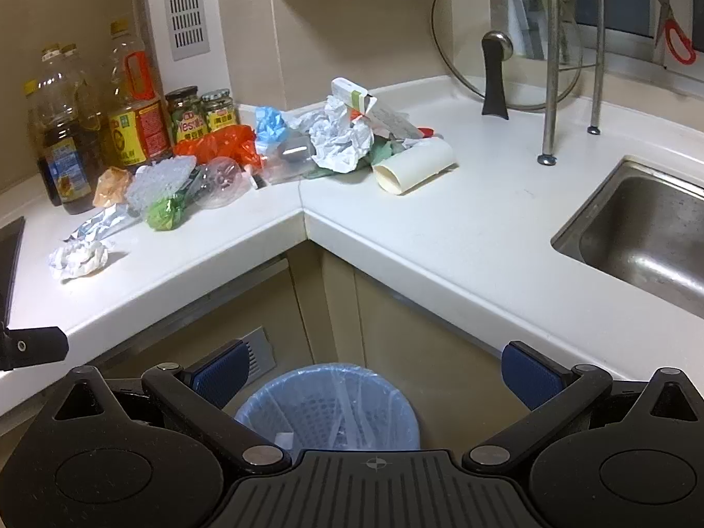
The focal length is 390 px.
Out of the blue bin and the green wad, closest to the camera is the green wad.
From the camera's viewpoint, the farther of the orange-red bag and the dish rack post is the orange-red bag.
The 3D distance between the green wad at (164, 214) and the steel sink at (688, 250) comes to 78.6 cm.
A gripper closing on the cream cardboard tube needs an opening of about 4.8 cm.
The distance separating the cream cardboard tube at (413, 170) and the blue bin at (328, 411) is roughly 38.3 cm.
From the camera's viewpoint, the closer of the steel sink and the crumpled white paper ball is the crumpled white paper ball.
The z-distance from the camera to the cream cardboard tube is 45.2 cm.
